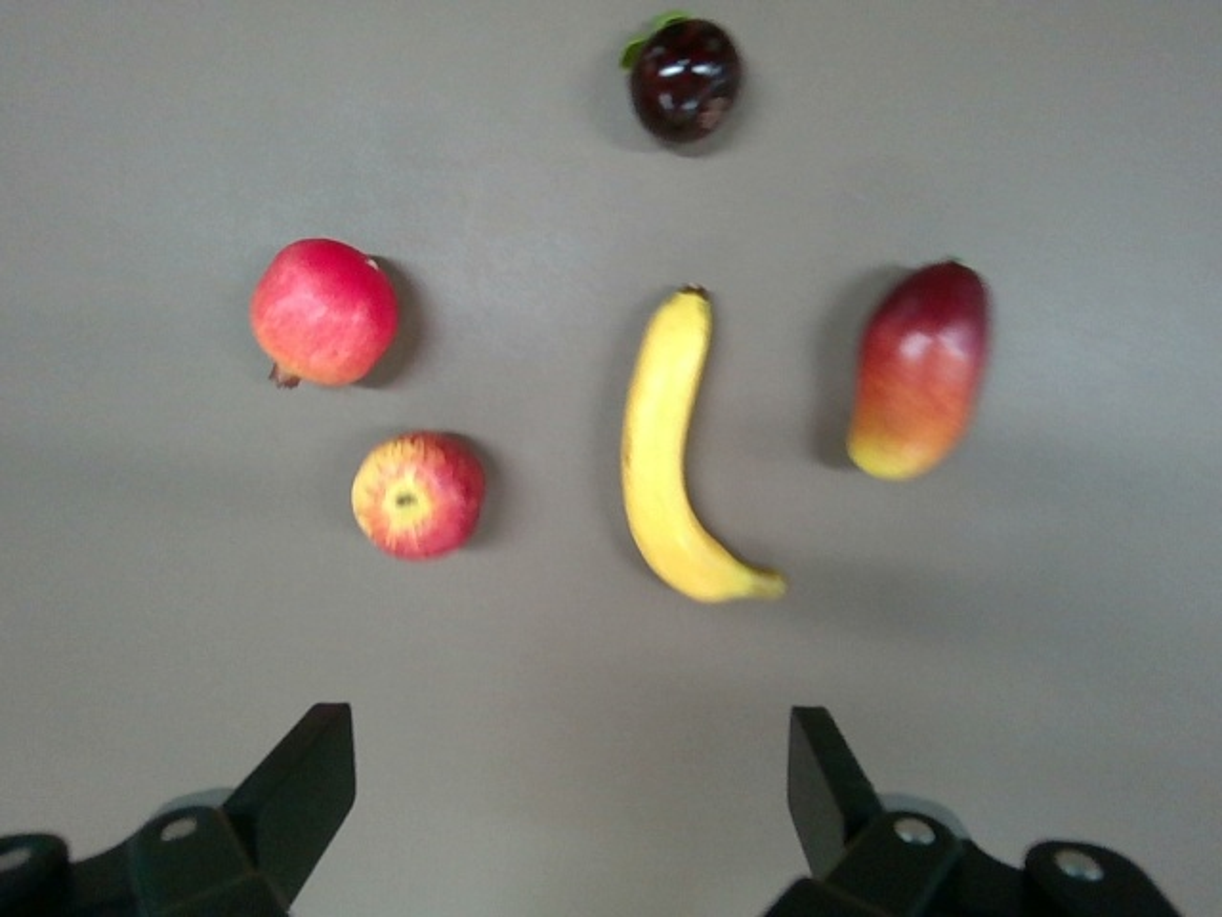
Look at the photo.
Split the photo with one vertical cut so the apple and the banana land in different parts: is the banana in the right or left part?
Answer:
right
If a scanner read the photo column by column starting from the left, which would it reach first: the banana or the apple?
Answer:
the apple
